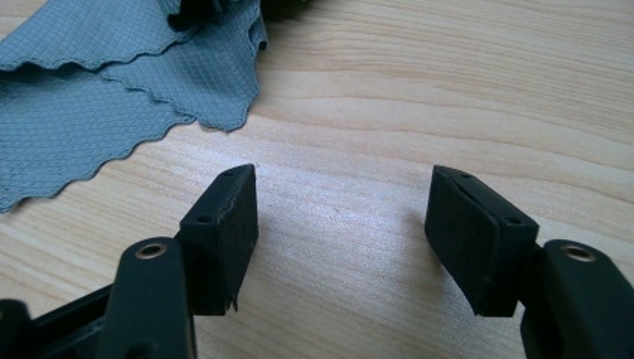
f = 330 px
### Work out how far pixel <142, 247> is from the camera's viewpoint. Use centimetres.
Approximately 6.5 centimetres.

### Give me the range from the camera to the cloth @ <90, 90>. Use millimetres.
Approximately 137 millimetres.

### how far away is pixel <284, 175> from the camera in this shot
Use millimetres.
Approximately 117 millimetres.

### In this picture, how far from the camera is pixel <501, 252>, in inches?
Approximately 2.6 inches.

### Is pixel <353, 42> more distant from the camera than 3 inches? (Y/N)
Y.

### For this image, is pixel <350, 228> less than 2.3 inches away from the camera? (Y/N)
N.

